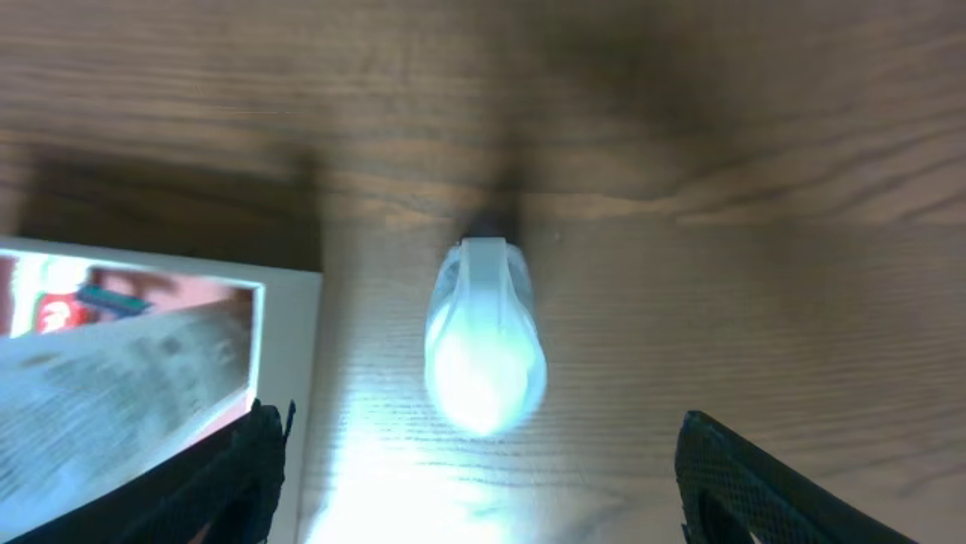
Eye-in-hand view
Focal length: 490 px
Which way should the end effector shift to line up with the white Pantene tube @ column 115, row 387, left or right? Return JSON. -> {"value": "left"}
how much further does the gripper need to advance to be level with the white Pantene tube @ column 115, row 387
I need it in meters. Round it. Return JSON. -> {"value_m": 0.06}
